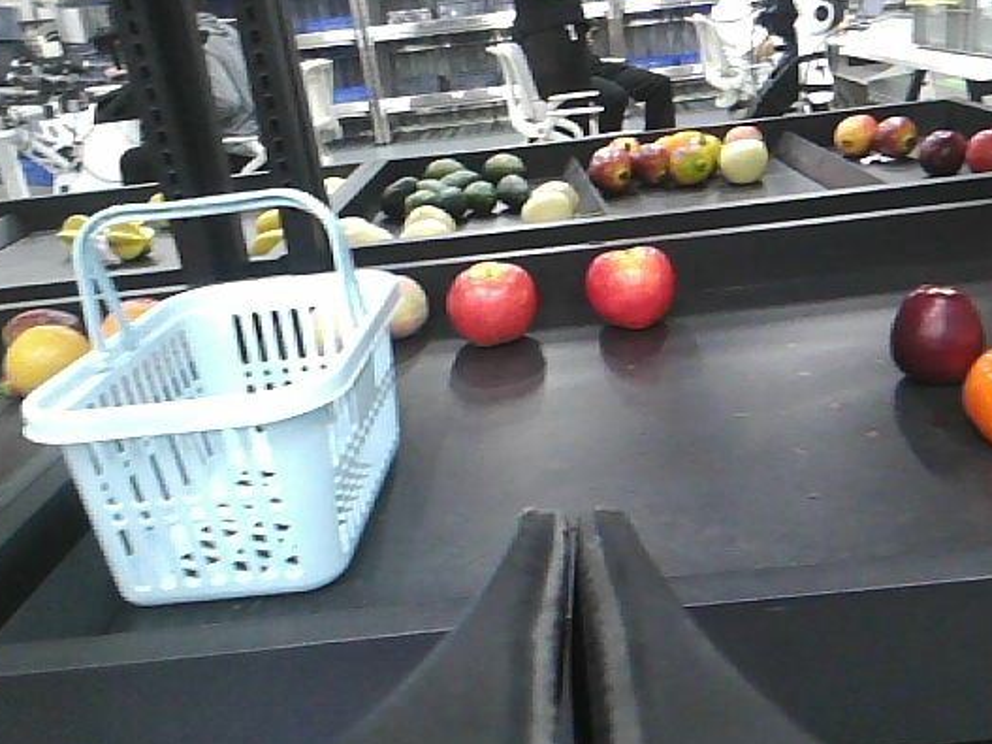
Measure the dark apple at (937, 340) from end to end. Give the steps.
Physical span ≈ 8.3 cm
Opposite edges: (937, 285), (937, 383)
Apparent span = 383 − 285 = 98 px
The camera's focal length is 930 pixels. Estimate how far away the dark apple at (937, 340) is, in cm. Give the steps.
Depth = focal length × physical span ÷ apparent span = 930 × 8.3 ÷ 98 = 78.8 cm
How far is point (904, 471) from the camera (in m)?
0.673
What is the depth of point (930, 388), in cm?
79.8
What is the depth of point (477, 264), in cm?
111.1
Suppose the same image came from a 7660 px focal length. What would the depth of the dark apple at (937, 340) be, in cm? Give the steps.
Depth = focal length × physical span ÷ apparent span = 7660 × 8.3 ÷ 98 = 648.8 cm
